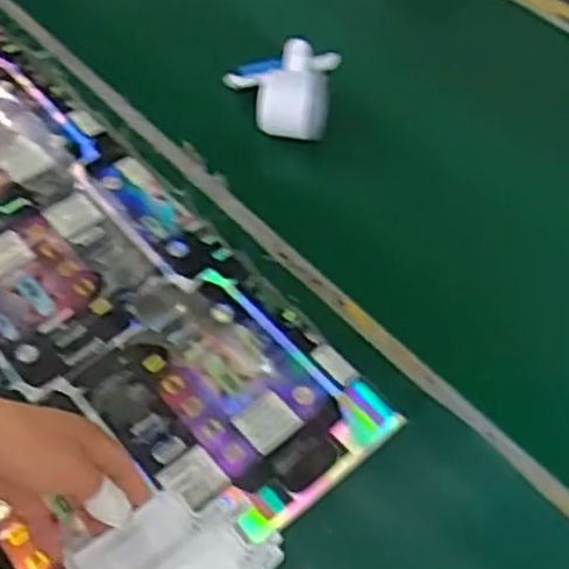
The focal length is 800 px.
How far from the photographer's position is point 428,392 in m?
0.607

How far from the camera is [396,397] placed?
1.961 ft

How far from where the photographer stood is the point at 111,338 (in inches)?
24.94

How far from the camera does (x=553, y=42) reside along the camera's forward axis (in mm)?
888

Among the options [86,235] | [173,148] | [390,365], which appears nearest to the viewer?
[390,365]

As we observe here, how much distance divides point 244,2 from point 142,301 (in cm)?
82.9

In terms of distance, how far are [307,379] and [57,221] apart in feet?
0.870

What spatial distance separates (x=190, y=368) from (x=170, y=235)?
0.417 ft

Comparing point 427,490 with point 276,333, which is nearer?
point 427,490

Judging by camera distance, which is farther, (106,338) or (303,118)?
(303,118)

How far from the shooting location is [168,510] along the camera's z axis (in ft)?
1.778

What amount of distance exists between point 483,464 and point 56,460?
0.294 meters

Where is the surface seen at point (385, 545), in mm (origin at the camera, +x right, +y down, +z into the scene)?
(66, 172, 529)

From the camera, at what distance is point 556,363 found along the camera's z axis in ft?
3.427

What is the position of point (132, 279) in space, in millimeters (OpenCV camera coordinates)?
(-125, -4, 654)

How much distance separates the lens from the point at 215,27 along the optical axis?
1.360 m

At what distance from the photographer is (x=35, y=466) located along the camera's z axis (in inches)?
17.33

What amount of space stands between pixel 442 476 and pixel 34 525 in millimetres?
275

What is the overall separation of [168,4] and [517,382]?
849 mm

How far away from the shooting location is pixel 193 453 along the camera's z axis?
57.1 centimetres

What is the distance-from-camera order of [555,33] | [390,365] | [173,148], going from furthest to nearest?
[555,33] > [173,148] > [390,365]

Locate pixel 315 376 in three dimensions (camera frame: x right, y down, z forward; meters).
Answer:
(0.023, 0.070, 0.607)
